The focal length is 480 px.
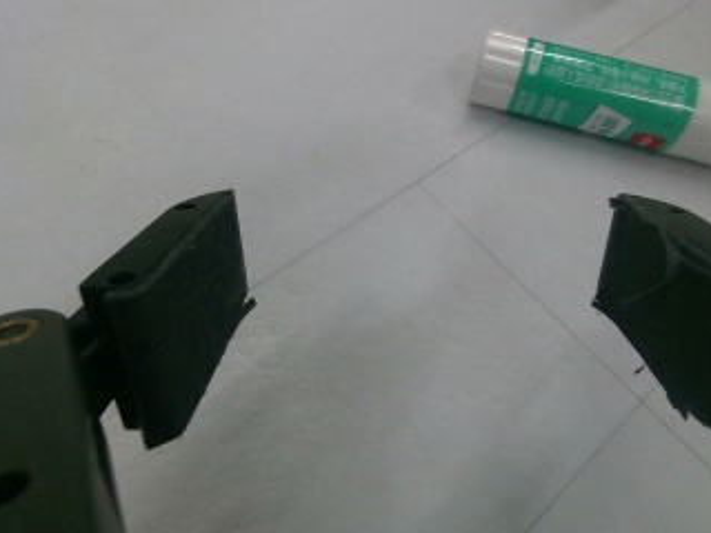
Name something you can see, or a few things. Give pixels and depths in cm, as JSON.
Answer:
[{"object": "glue stick", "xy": [625, 96], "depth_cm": 14.8}]

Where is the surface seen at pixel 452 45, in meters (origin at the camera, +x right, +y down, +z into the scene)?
(0.039, -0.088, 0.190)

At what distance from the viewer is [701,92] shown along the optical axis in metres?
0.145

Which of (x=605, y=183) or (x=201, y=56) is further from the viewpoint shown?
(x=201, y=56)

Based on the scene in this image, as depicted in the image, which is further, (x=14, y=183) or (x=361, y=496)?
(x=14, y=183)

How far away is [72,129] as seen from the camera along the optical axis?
167 mm

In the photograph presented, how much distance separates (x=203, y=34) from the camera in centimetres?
19.1

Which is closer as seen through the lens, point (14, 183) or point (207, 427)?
point (207, 427)

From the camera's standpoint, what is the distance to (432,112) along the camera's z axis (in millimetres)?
173

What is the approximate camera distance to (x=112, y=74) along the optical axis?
0.589 ft

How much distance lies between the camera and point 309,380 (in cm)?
12.7

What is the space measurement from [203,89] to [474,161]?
0.327 feet

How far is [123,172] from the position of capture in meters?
0.159

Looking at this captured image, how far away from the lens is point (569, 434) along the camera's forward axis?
0.396 feet

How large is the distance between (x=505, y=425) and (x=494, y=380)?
1.2 cm

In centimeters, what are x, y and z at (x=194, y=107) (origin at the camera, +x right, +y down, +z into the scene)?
(-5.6, -5.5, 17.2)

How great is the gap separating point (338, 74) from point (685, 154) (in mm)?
126

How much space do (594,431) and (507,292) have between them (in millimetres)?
44
